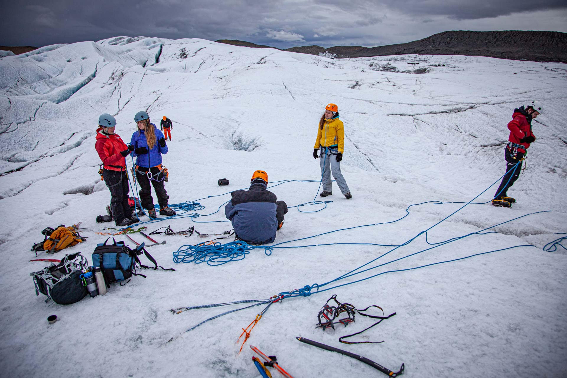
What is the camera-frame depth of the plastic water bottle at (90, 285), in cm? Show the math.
Edges: (87, 270), (96, 296)
Real span parallel to the image plane ≈ 27.9 cm
Span in the image = sqrt((96 - 87)^2 + (296 - 270)^2) = 28 px
Focal length ≈ 270 px
Distance from the camera = focal length * real span / span in the image = 270 * 27.9 / 28 = 269.0 cm
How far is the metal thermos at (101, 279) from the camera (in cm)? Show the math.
Edges: (97, 267), (103, 294)
Real span parallel to the image plane ≈ 29.6 cm
Span in the image = sqrt((103 - 97)^2 + (294 - 267)^2) = 28 px
Distance from the camera = focal length * real span / span in the image = 270 * 29.6 / 28 = 285.4 cm
